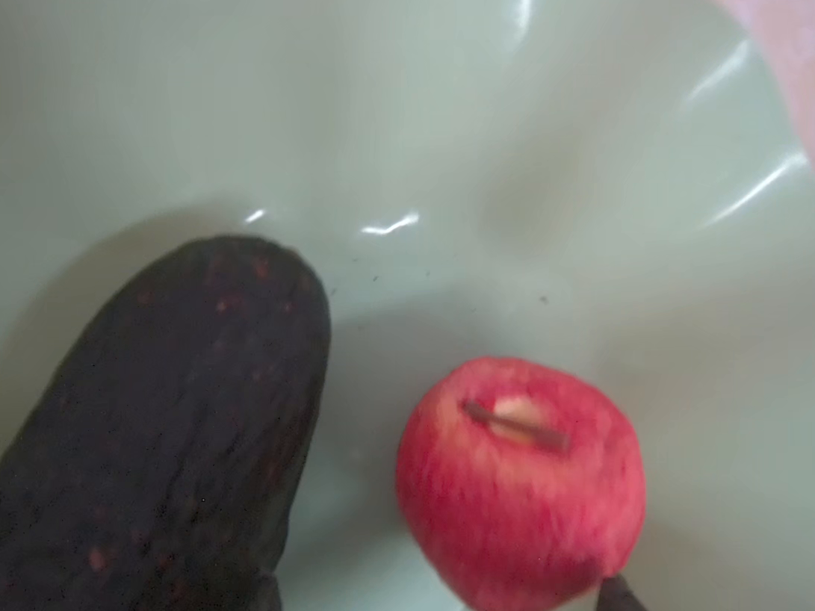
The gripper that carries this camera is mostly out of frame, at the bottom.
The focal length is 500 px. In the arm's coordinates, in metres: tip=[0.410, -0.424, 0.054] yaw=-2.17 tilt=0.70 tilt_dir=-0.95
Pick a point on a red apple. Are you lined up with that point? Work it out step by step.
Red apple: pixel (519, 485)
Spot straight below the gripper: (396, 562)
Error right in the image ≈ 0.014 m
Error up in the image ≈ 0.022 m
Image right, in the arm's axes = (cos(yaw), sin(yaw)) = (cos(-2.17), sin(-2.17)) = (-0.564, -0.826)
Image up, in the arm's axes = (-sin(yaw), cos(yaw)) = (0.826, -0.564)
Move = error right × image right + error up × image up = 0.014 × (-0.564, -0.826) + 0.022 × (0.826, -0.564) = (0.010, -0.024) m
New position = tip + move = (0.410, -0.424) + (0.010, -0.024) = (0.420, -0.448) m
Distance to move = √(0.010² + (-0.024)²) = 0.026 m
Lined up (within 0.02 m)? 0.026 ≥ 0.02, so no
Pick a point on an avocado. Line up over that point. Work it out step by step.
Avocado: pixel (140, 478)
Spot straight below the gripper: (396, 562)
Error right in the image ≈ -0.049 m
Error up in the image ≈ 0.024 m
Image right, in the arm's axes = (cos(yaw), sin(yaw)) = (cos(-2.17), sin(-2.17)) = (-0.564, -0.826)
Image up, in the arm's axes = (-sin(yaw), cos(yaw)) = (0.826, -0.564)
Move = error right × image right + error up × image up = -0.049 × (-0.564, -0.826) + 0.024 × (0.826, -0.564) = (0.047, 0.027) m
New position = tip + move = (0.410, -0.424) + (0.047, 0.027) = (0.457, -0.397) m
Distance to move = √(0.047² + 0.027²) = 0.054 m
Already lined up (within 0.02 m)? 0.054 ≥ 0.02, so no
